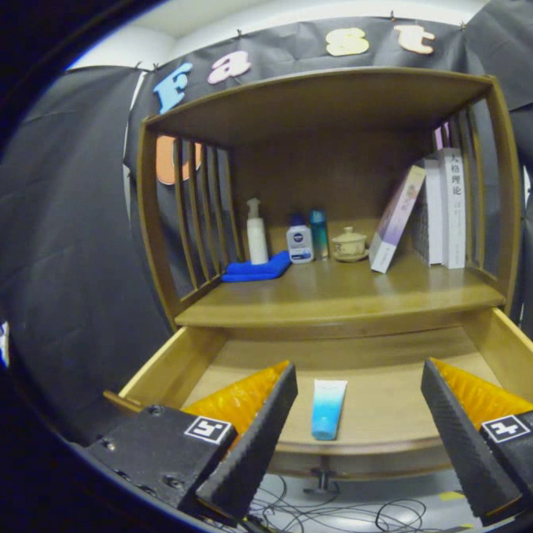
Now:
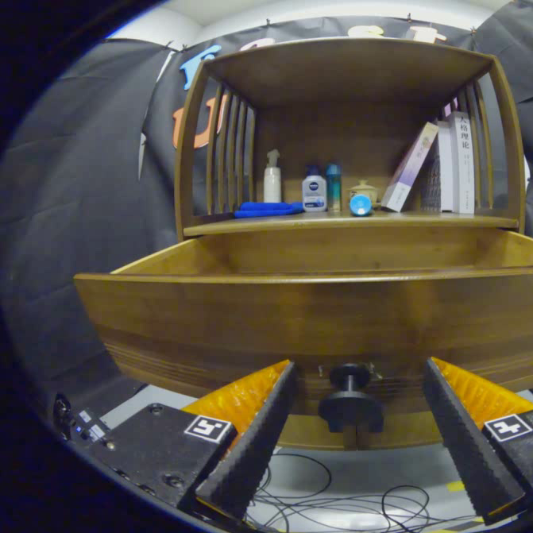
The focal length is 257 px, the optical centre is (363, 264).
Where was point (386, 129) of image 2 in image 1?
[371, 163]
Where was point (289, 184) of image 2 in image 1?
[274, 233]
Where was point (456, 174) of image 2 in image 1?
[446, 224]
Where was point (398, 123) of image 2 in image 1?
[383, 155]
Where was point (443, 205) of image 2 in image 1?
[432, 258]
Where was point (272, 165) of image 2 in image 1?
[253, 215]
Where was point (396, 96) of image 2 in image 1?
[379, 124]
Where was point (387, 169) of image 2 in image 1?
[374, 210]
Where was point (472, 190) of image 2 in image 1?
[462, 243]
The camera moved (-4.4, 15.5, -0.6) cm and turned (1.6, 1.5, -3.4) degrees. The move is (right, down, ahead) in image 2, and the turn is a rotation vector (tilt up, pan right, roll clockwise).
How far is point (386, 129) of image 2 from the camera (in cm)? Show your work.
Same point in image 1: (371, 163)
Lens distortion: too large to triangulate
Depth ≈ 62.4 cm
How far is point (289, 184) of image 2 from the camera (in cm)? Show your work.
Same point in image 1: (274, 233)
Lens distortion: too large to triangulate
Depth ≈ 65.3 cm
